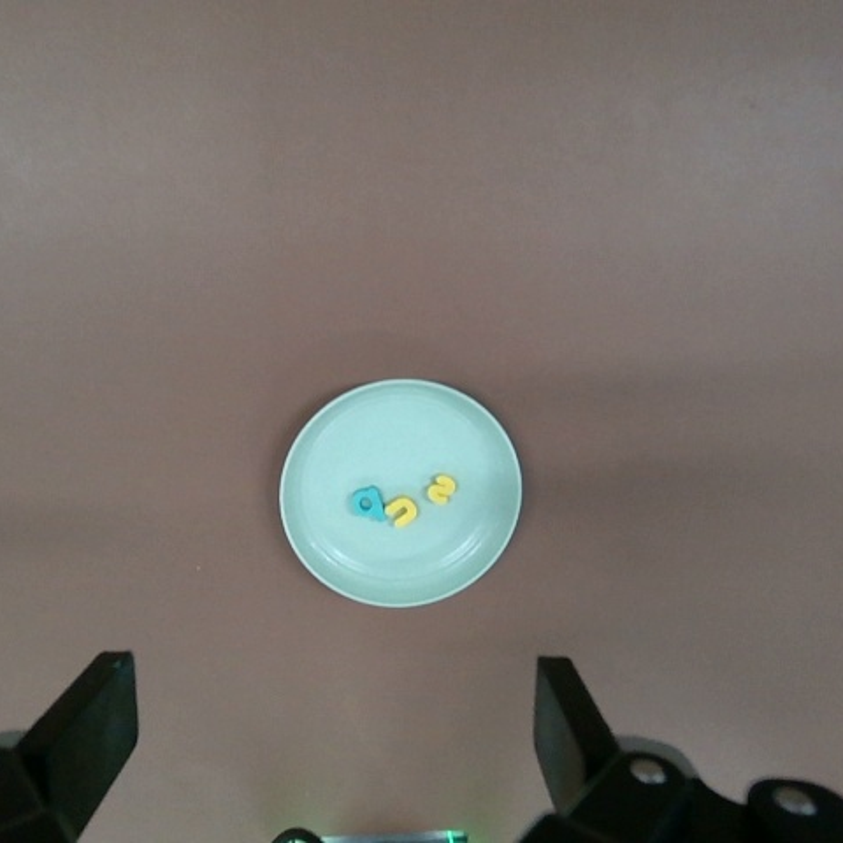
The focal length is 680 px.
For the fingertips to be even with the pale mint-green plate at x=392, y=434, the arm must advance 40.4 centimetres.
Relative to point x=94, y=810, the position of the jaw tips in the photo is higher.
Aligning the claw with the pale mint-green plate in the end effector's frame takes 1.9 centimetres to the right and 0.4 centimetres up.
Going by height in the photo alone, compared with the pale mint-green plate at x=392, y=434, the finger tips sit lower.
